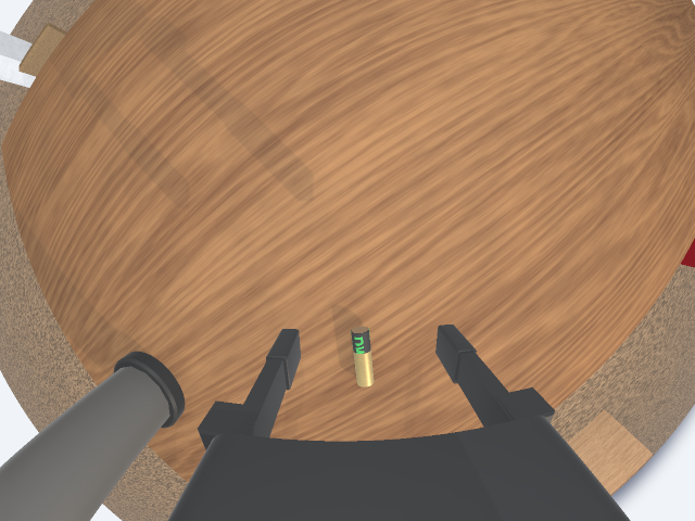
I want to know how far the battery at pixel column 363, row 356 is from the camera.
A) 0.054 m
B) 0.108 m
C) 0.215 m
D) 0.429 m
C)

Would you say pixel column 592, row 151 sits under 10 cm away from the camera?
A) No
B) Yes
A)

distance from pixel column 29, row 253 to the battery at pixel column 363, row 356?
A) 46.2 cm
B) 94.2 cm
A)

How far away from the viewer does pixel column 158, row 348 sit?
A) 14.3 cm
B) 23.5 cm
B)

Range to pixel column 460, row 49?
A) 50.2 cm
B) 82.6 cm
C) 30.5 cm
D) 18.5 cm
D)

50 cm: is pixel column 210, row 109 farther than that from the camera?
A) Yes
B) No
B)

